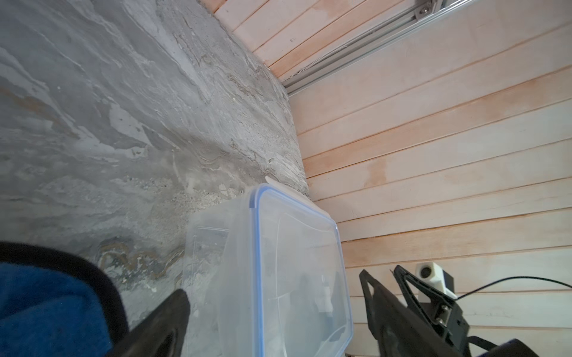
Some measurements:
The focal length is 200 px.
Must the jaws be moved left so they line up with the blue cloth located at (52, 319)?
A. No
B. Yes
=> B
